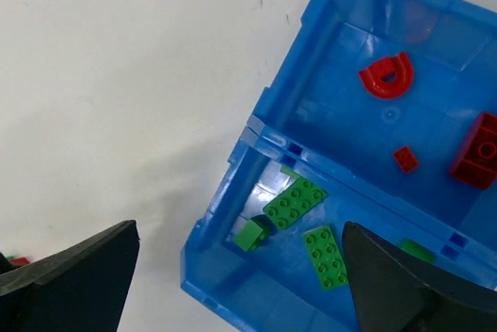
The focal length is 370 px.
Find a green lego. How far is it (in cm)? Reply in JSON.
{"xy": [321, 242], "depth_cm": 38.7}
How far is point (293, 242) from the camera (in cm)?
40.5
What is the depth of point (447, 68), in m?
0.351
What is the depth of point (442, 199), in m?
0.357
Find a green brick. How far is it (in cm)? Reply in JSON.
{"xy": [256, 230], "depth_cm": 38.4}
